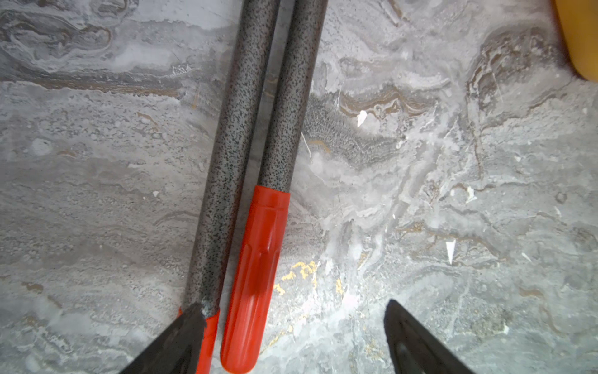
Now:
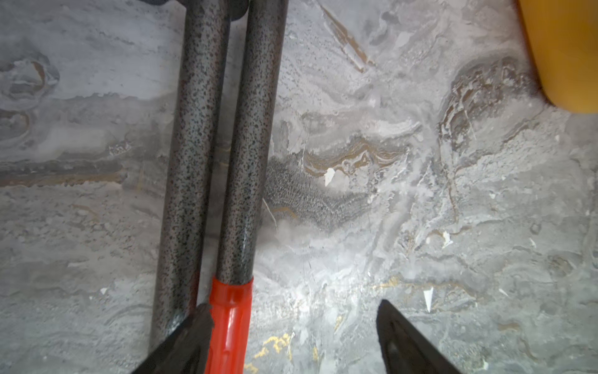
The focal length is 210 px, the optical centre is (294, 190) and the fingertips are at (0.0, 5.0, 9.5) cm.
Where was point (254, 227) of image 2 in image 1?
[293, 150]
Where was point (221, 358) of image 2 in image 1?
[257, 255]
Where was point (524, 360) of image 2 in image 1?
[546, 331]
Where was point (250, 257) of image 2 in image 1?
[290, 171]
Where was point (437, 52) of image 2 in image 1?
[468, 16]
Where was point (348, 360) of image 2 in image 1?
[369, 298]
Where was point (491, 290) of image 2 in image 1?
[514, 252]
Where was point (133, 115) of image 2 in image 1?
[195, 41]
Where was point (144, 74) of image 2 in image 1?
[208, 7]
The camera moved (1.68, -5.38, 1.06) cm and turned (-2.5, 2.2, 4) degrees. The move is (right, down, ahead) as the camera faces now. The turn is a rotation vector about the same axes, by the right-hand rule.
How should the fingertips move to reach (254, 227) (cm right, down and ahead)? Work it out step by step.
In image 1: (293, 150)
Lens distortion: small
Without the rotation = (293, 150) rotated by (2.5, -2.2, -4) degrees = (282, 141)
Shift in y = 141 - 227 = -86 px
Pixels from centre = 141 - 190 = -49 px
Depth = (focal length * move down - pixels from centre * move ahead) / shift = (210 * (-5.38) - (-49) * 1.06) / (-86) = (-1129.8 - (-51.94)) / (-86) = -1077.86 / (-86) = 12.5 cm
Right of the camera = (x - centre x) * depth / focal length = (254 - 294) * 12.5 / 210 = -2.4 cm
Down from the camera = (y - centre y) * depth / focal length = (227 - 190) * 12.5 / 210 = 2.2 cm
Offset = (right, down, depth) - fingertips = (-2.4, 2.2, 12.5) - (0.0, 5.0, 9.5) = (-2.4, -2.8, 3.0) cm
Between the fingers? no
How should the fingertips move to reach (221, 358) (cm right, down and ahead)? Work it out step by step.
In image 1: (257, 255)
Lens distortion: small
Without the rotation = (257, 255) rotated by (2.5, -2.2, -4) degrees = (253, 248)
Shift in y = 248 - 358 = -110 px
Pixels from centre = 248 - 190 = 58 px
Depth = (focal length * move down - pixels from centre * move ahead) / shift = (210 * (-5.38) - 58 * 1.06) / (-110) = (-1129.8 - 61.48) / (-110) = -1191.28 / (-110) = 10.8 cm
Right of the camera: about -3.8 cm
Down from the camera: about 8.1 cm
Offset = (right, down, depth) - fingertips = (-3.8, 8.1, 10.8) - (0.0, 5.0, 9.5) = (-3.8, 3.1, 1.3) cm
Between the fingers? no
